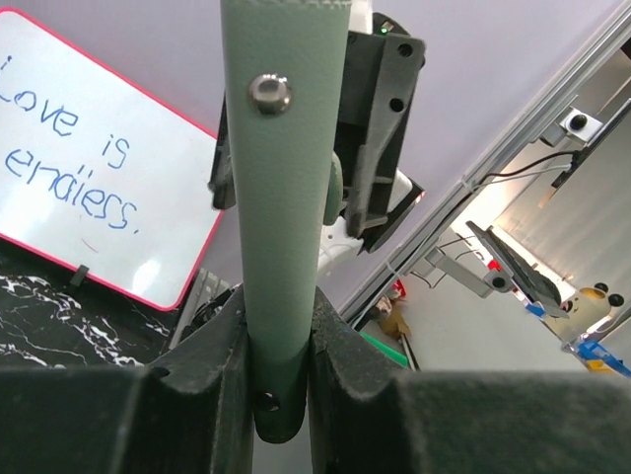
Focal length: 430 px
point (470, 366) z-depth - 301.8 cm
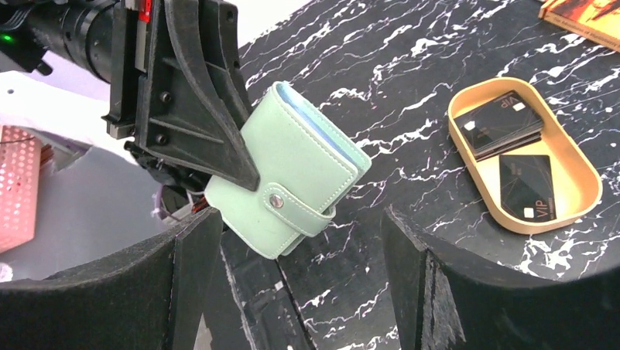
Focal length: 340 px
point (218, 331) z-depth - 43.1 cm
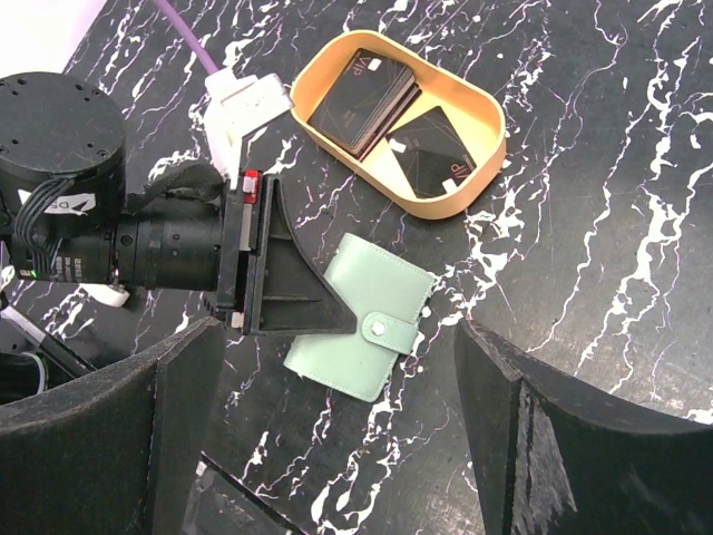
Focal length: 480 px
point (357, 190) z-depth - 42.2 cm
